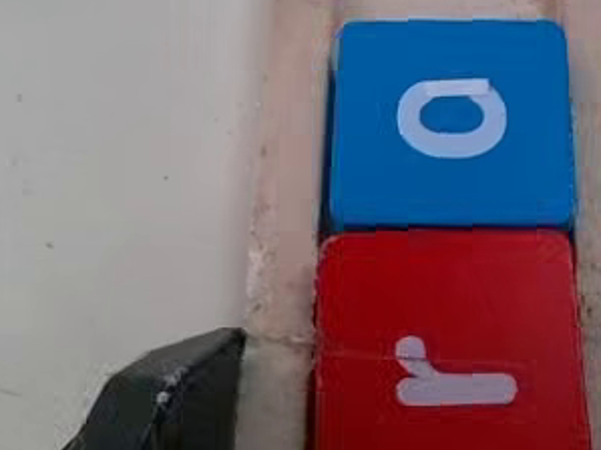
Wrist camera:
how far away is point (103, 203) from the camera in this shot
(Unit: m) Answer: ~0.121 m
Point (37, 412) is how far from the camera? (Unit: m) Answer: ~0.108 m
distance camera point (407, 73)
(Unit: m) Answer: ~0.104 m
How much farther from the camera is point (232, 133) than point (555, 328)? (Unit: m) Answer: ~0.039 m
